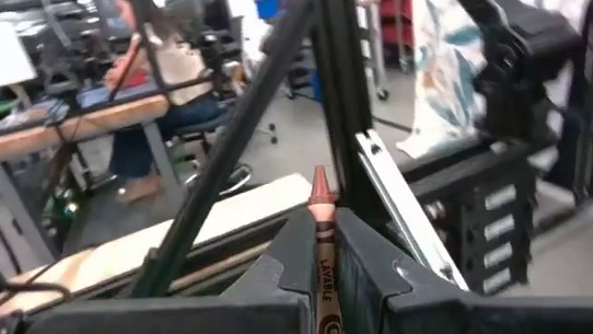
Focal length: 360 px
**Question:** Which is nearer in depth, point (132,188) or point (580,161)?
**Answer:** point (580,161)

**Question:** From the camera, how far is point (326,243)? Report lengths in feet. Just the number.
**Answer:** 0.3

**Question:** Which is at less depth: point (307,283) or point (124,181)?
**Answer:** point (307,283)

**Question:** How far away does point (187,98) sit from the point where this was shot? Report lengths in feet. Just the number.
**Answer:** 4.6

